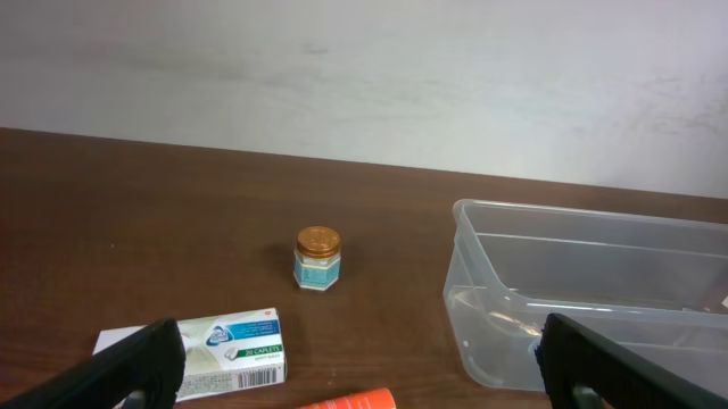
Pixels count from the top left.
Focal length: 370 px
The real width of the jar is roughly 40 mm.
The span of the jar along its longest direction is 59 mm.
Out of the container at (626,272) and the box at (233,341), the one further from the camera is the container.
